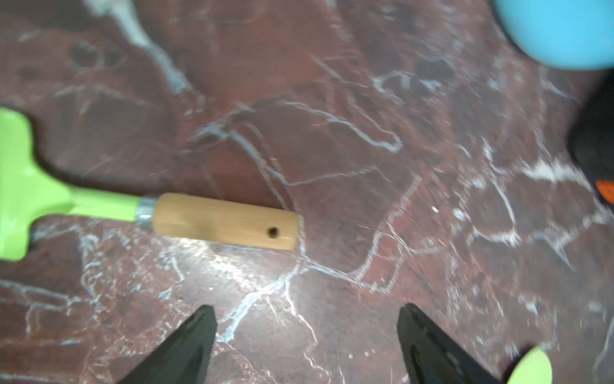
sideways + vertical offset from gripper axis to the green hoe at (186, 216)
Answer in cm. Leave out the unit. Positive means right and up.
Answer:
[-6.5, 2.4]
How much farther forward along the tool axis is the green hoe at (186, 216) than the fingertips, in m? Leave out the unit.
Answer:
0.036
